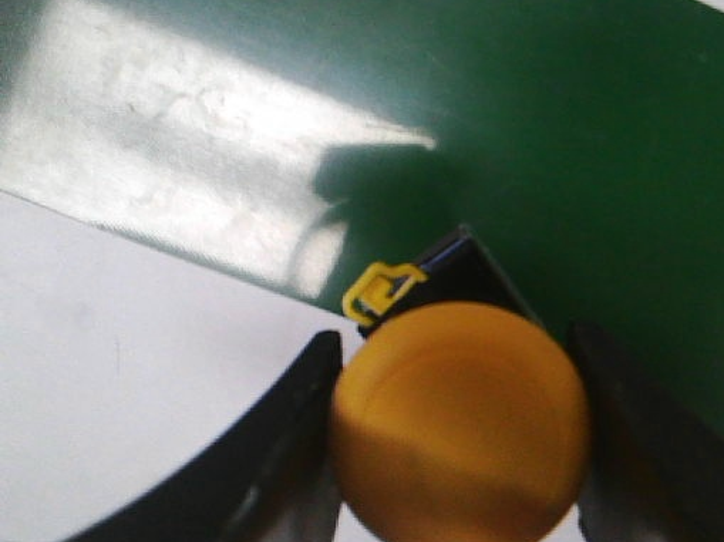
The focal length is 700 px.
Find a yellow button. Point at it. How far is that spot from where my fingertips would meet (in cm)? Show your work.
Where the fingertips would meet: pixel (469, 383), depth ~ 11.7 cm
Yellow button: pixel (460, 431), depth ~ 9.2 cm
Forward = object depth - fingertip depth = 9.2 - 11.7 = -2.5 cm
Right of the fingertips ~ -0.2 cm
Down from the fingertips ~ 0.0 cm
Straight-line distance = sqrt(forward**2 + right**2 + down**2) = sqrt((-2.5)**2 + (-0.2)**2 + 0.0**2) = 2.5 cm
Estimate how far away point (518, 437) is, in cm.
9.2
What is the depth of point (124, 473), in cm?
30.0
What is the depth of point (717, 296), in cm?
24.6
